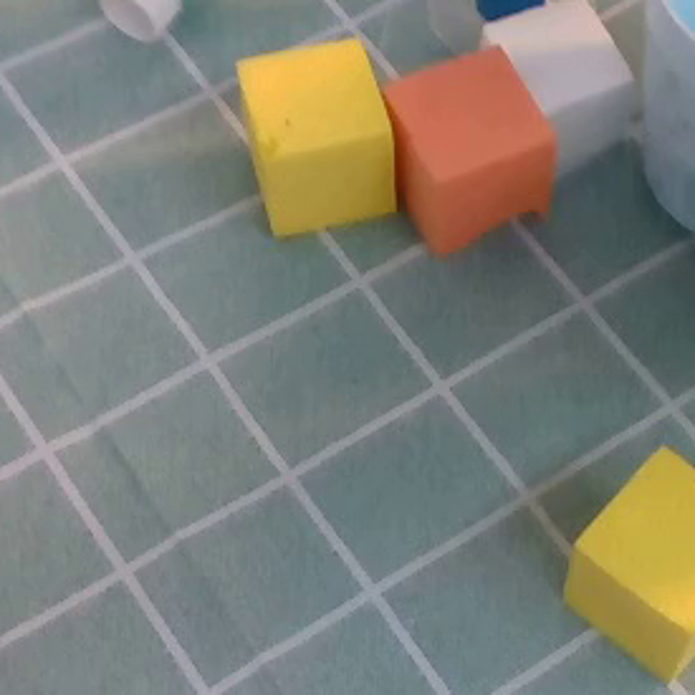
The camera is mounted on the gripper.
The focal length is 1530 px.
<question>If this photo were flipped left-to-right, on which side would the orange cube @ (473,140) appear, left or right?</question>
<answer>Left.</answer>
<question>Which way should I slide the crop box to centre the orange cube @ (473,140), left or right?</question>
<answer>Right.</answer>
